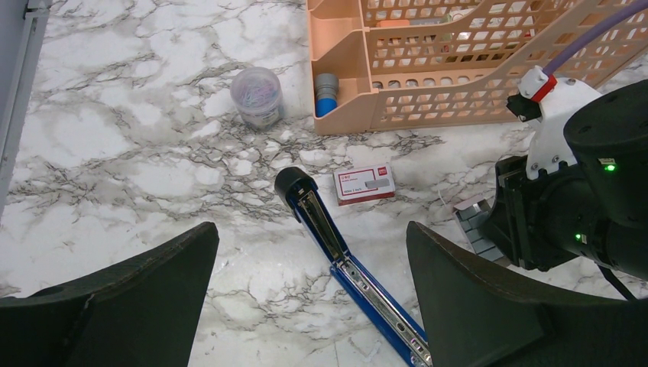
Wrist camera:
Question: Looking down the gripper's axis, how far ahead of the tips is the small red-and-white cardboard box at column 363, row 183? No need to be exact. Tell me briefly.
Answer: Still 17cm.

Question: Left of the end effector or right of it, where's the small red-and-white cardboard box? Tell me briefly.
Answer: Right.

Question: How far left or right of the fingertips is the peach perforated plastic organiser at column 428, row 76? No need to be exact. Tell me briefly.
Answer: Close to 15cm right.

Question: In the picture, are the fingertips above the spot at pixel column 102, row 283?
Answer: Yes.

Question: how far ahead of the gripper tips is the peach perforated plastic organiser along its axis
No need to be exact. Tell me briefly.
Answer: 32cm forward.

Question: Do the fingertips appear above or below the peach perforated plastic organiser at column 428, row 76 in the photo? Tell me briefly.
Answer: The fingertips appear below the peach perforated plastic organiser at column 428, row 76 in the photo.

